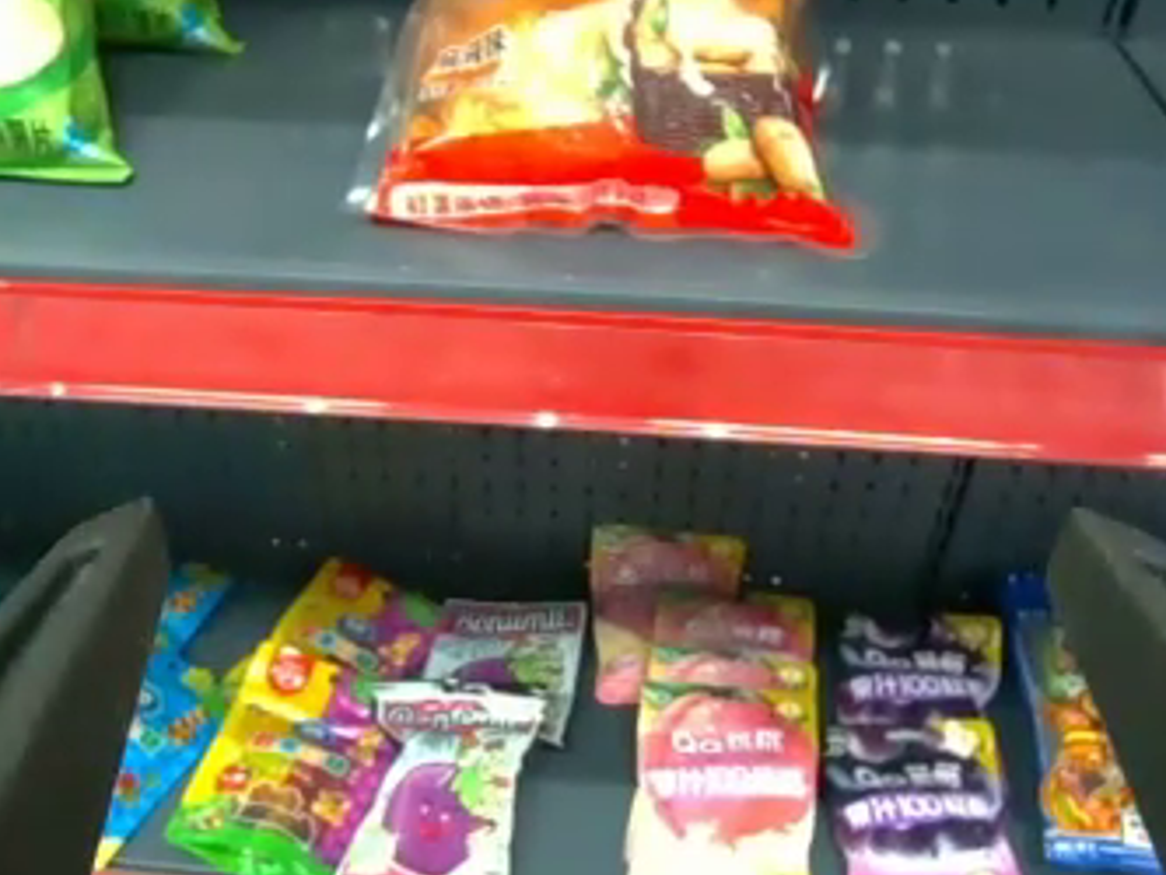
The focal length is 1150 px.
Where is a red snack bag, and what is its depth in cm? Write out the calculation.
Position in the image: (597, 99)
Edge pixels: (386, 98), (810, 98)
Size in the image = 810 − 386 = 424 px
True size ≈ 15.7 cm
Depth = focal length × true size / size in the image = 1150 × 15.7 / 424 = 42.6 cm
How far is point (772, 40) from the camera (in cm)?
40.4
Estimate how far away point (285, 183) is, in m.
0.452
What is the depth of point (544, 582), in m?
0.886
